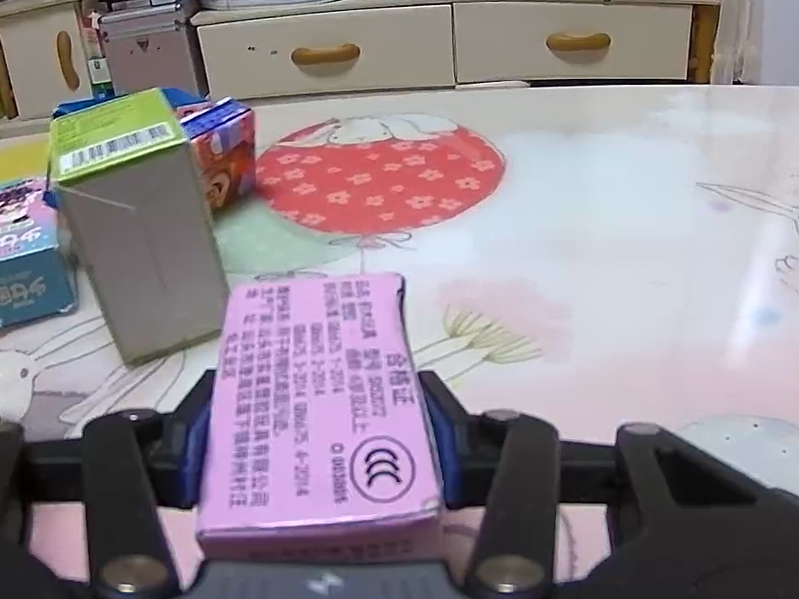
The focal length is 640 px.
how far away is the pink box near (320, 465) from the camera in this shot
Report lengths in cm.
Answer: 9.3 cm
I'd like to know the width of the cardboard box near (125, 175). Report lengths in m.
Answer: 0.046 m
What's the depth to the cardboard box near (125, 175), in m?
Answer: 0.195 m
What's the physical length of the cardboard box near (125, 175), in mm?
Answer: 97 mm
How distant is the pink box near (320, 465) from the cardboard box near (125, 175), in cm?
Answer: 13.1 cm
